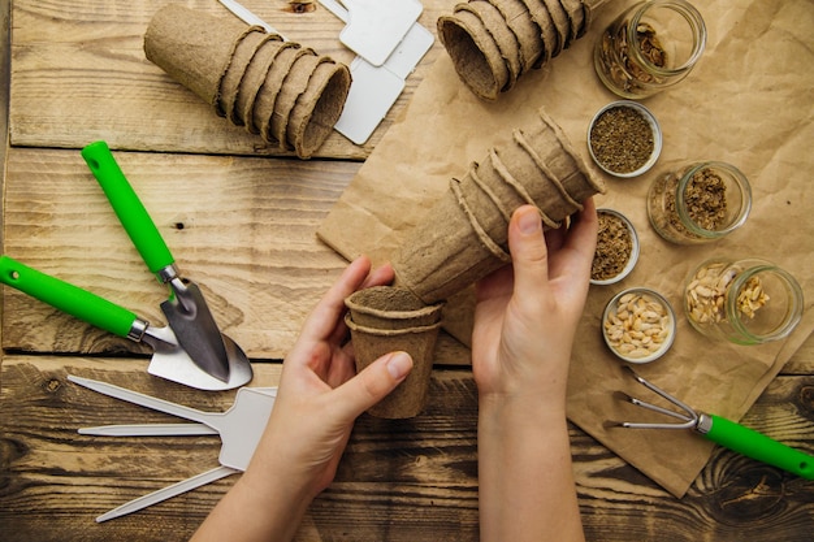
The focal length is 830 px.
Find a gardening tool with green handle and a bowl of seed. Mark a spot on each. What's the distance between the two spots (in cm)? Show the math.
Gardening tool with green handle: pixel (165, 269), depth ≈ 61.1 cm
Bowl of seed: pixel (624, 139), depth ≈ 61.3 cm
Offset across the image ≈ 35.0 cm
Depth offset = 61.3 - 61.1 = 0.2 cm
Distance = √(offset across the image² + depth offset²) = √(35.0² + 0.2²) = 35.0 cm
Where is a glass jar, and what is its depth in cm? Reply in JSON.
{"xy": [743, 300], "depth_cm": 60.4}
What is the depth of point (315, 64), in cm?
58.8
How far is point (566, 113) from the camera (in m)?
0.622
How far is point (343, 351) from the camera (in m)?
0.618
